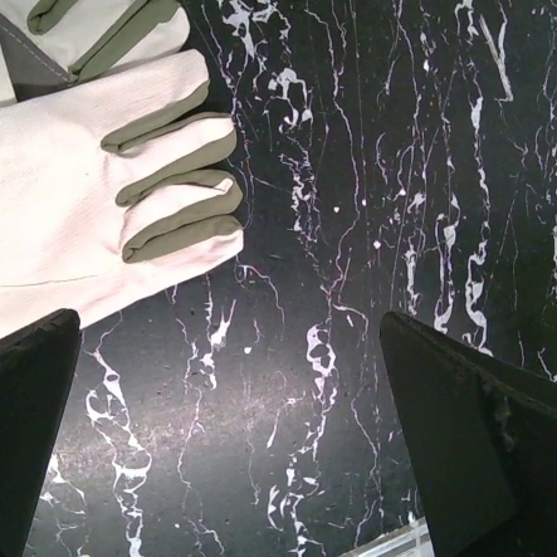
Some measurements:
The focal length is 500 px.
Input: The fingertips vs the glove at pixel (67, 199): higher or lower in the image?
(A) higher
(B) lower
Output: (B) lower
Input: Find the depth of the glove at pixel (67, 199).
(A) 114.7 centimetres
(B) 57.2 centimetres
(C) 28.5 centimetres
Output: (C) 28.5 centimetres
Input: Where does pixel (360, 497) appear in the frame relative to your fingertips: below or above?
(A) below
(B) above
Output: (A) below
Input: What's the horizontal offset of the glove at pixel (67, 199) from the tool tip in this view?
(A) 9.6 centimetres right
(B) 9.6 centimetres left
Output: (B) 9.6 centimetres left
